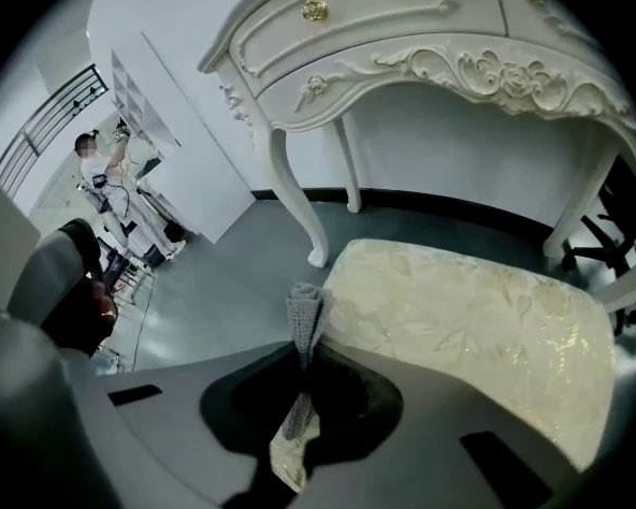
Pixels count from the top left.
Q1. How far back from the lens is point (x=359, y=171) in centimeters?
A1. 72.9 cm

Q2. How far back from the lens is point (x=265, y=206) in centimeters?
A2. 127.4 cm

Q3. How far back from the lens is point (x=404, y=211) in centimeters?
A3. 75.3 cm

Q4. How far back from the lens is point (x=450, y=290) in centimeters?
A4. 10.6 cm

